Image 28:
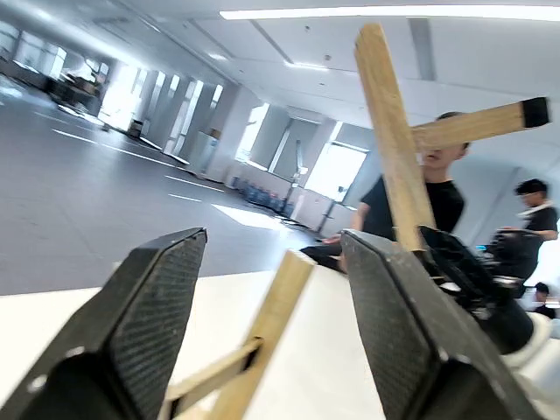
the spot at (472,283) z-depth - 21.5 centimeters.
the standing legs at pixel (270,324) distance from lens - 27.1 centimeters.
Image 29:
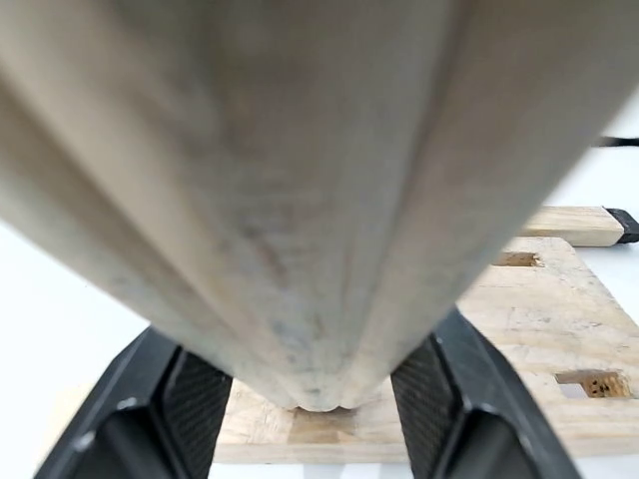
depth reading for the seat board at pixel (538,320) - 13.0 centimeters.
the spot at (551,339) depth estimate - 12.3 centimeters.
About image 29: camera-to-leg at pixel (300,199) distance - 3.6 centimeters.
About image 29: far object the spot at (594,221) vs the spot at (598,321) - The spot at (594,221).
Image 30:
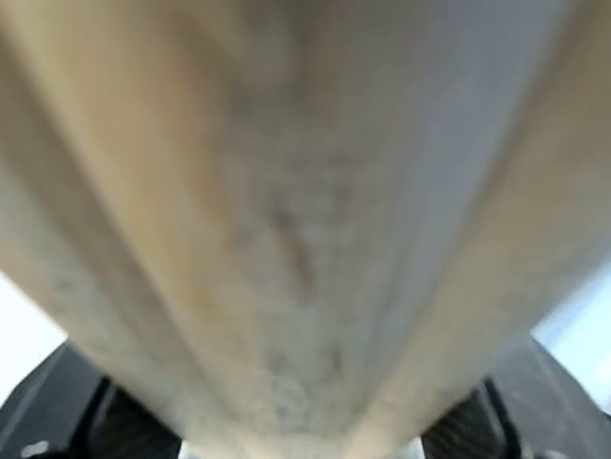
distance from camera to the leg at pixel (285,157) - 3.9 centimeters.
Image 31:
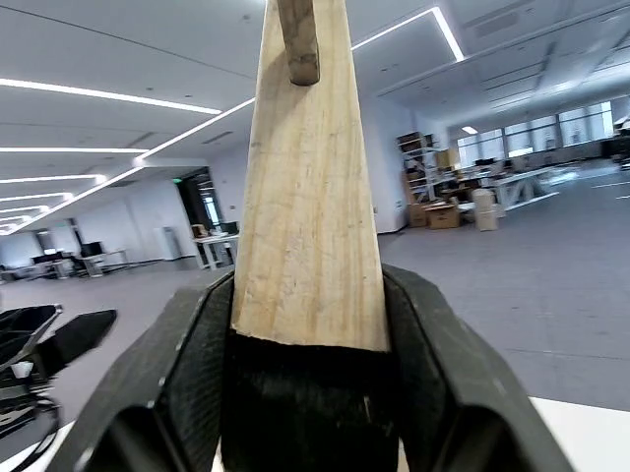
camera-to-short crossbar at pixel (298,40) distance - 10.3 centimeters.
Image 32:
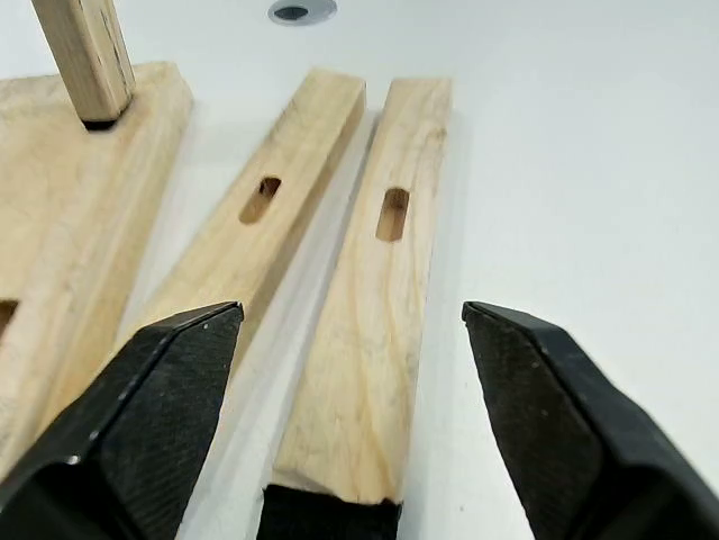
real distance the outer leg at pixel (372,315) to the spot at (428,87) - 14.9 centimeters.
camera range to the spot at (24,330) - 11.9 centimeters.
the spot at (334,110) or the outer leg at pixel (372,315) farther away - The spot at (334,110).
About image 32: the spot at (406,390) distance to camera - 10.8 centimeters.
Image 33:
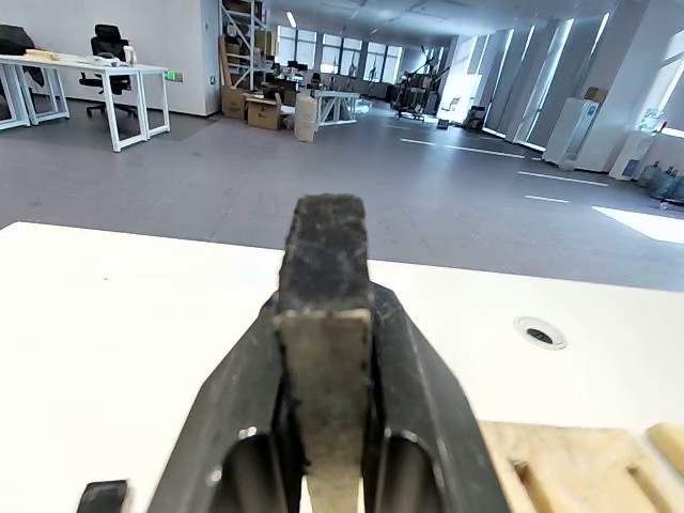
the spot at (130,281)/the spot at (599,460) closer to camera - The spot at (599,460).
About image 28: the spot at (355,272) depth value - 8.5 centimeters.
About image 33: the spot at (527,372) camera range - 34.4 centimeters.
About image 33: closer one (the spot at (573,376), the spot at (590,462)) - The spot at (590,462).
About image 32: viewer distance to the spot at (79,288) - 12.9 centimeters.
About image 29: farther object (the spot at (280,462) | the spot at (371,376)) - The spot at (280,462).
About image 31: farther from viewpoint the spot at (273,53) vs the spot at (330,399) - The spot at (273,53).
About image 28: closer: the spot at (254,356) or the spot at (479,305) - The spot at (479,305).
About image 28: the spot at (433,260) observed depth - 22.3 centimeters.
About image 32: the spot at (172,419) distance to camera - 6.5 centimeters.
